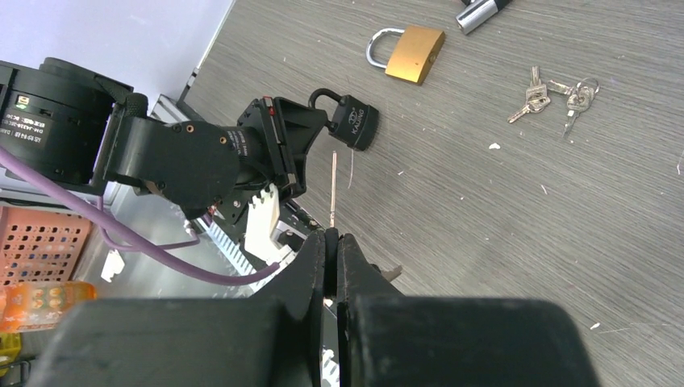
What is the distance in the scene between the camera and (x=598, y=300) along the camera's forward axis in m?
0.293

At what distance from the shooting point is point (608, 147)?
1.011 feet

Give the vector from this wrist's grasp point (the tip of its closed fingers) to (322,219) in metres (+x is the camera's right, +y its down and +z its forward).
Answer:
(-0.018, 0.011, 0.318)

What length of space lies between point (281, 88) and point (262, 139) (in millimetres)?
270

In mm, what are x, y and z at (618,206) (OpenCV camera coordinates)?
(241, 8, 297)

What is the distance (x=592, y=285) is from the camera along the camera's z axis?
297mm

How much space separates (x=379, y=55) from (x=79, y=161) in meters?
0.365

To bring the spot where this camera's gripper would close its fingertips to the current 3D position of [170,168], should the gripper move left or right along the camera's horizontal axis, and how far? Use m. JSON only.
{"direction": "left", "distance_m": 0.098}

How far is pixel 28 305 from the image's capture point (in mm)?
647

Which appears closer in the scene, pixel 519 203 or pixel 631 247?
pixel 631 247

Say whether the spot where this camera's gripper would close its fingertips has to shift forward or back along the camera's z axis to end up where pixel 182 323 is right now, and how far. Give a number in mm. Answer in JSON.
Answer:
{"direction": "back", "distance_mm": 117}

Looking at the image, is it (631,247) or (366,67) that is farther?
(366,67)

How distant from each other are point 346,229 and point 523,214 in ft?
0.663

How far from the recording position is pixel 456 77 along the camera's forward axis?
0.399 m

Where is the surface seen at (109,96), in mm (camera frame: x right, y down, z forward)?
(-162, -72, 245)

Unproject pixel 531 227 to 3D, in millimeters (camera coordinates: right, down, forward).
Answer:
(185, 29, 330)

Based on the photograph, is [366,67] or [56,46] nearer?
[366,67]

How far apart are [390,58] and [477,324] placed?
17.55 inches

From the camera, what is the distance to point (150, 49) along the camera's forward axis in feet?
2.315

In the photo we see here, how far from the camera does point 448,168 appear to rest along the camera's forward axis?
385mm

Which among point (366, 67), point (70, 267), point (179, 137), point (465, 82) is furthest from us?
point (70, 267)

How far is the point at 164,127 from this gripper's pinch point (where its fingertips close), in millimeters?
131

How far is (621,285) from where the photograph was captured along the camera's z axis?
28.6 cm

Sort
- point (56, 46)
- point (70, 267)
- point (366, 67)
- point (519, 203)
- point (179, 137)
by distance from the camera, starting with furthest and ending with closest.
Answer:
point (70, 267), point (56, 46), point (366, 67), point (519, 203), point (179, 137)

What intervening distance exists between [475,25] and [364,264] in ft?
1.258

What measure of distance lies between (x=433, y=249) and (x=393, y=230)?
53 millimetres

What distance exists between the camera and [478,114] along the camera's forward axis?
0.377 meters
